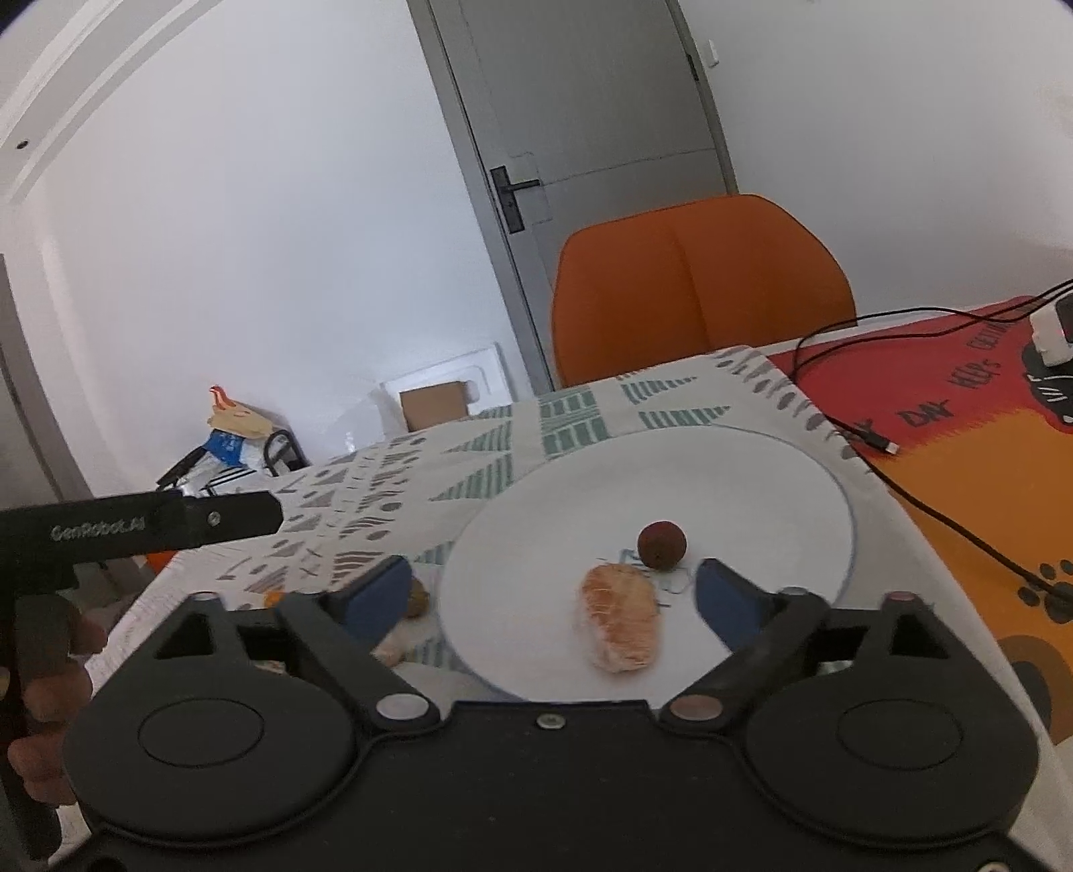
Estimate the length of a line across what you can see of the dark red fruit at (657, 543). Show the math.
Real span ≈ 2.6 cm
Opposite edges: (641, 532), (682, 559)
Span in the image = √((682 − 641)² + (559 − 532)²) = 49 px
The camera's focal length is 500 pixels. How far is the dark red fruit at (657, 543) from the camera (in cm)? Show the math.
Depth = focal length × real span ÷ span in the image = 500 × 2.6 ÷ 49 = 26.5 cm
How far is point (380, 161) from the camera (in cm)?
146.2
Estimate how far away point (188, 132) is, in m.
1.322
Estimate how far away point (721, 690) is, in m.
0.060
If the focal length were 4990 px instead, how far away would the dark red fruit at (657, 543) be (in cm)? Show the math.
Depth = focal length × real span ÷ span in the image = 4990 × 2.6 ÷ 49 = 264.8 cm
